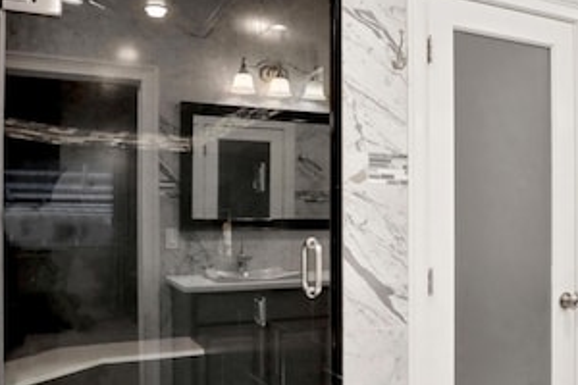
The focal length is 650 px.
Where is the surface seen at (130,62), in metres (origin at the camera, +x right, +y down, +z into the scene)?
(-0.42, -0.35, 1.86)

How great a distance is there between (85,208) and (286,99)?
0.67m

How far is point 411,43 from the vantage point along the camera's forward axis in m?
2.16

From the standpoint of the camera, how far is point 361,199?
81.5 inches

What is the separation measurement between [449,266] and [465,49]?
79cm

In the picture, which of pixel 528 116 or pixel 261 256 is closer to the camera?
pixel 261 256

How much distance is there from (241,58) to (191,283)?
0.69 meters

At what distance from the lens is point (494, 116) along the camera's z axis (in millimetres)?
2350

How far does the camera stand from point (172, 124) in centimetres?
190

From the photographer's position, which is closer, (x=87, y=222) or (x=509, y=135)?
(x=87, y=222)

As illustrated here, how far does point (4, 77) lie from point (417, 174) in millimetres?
1227

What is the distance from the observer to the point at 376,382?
6.78ft

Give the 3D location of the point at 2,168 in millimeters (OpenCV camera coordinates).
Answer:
(-701, -57, 1726)

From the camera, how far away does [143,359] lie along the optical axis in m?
1.87

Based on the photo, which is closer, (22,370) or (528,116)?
(22,370)

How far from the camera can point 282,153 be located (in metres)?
2.04

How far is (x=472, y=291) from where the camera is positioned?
7.55 feet

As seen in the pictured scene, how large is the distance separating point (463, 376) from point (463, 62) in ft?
3.74

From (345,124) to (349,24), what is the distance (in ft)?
1.06

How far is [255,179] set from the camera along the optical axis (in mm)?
2008

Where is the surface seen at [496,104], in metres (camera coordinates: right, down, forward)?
(0.78, -0.33, 2.36)
